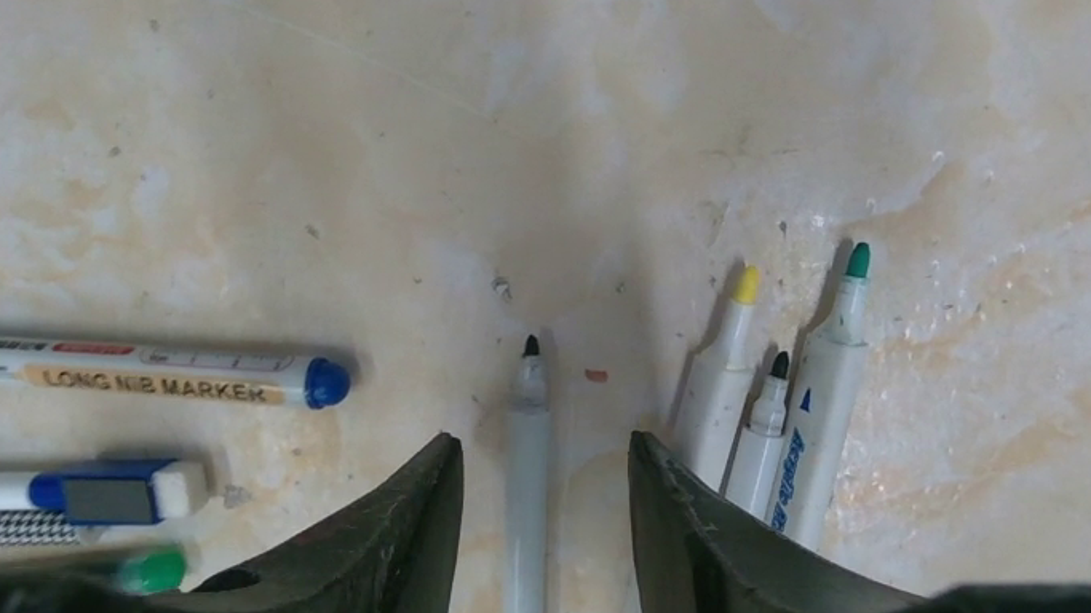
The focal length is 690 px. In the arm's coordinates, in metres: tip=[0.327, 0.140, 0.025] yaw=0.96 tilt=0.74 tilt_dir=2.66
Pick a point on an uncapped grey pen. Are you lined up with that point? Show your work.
Uncapped grey pen: pixel (524, 525)
Where the gripper would land if lowered straight down: (549, 442)
Gap right in the image ≈ -0.006 m
Gap up in the image ≈ -0.020 m
Image right, in the arm's axes = (cos(yaw), sin(yaw)) = (cos(0.96), sin(0.96)) = (0.574, 0.819)
Image up, in the arm's axes = (-sin(yaw), cos(yaw)) = (-0.819, 0.574)
Move = gap right × image right + gap up × image up = -0.006 × (0.574, 0.819) + (-0.020) × (-0.819, 0.574) = (0.013, -0.016) m
New position = tip + move = (0.327, 0.140) + (0.013, -0.016) = (0.340, 0.124) m
Distance to move = √(0.013² + (-0.016)²) = 0.021 m
Lined up (within 0.02 m)? 0.021 ≥ 0.02, so no
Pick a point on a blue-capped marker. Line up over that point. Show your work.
Blue-capped marker: pixel (126, 366)
Where the gripper would land if lowered straight down: (549, 442)
Gap right in the image ≈ -0.092 m
Gap up in the image ≈ 0.017 m
Image right, in the arm's axes = (cos(yaw), sin(yaw)) = (cos(0.96), sin(0.96)) = (0.574, 0.819)
Image up, in the arm's axes = (-sin(yaw), cos(yaw)) = (-0.819, 0.574)
Move = gap right × image right + gap up × image up = -0.092 × (0.574, 0.819) + 0.017 × (-0.819, 0.574) = (-0.067, -0.066) m
New position = tip + move = (0.327, 0.140) + (-0.067, -0.066) = (0.260, 0.074) m
Distance to move = √((-0.067)² + (-0.066)²) = 0.094 m
Lined up to begin with (within 0.02 m)? 0.094 ≥ 0.02, so no
